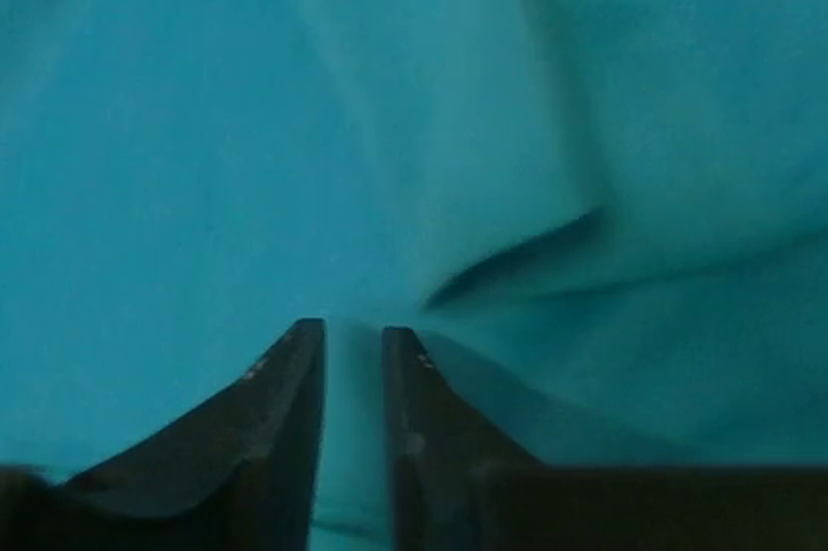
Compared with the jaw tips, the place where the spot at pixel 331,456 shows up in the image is lower.
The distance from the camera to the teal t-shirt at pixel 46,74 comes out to 8 inches.
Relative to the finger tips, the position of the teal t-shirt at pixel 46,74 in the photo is higher.
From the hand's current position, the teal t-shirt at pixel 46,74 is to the left.
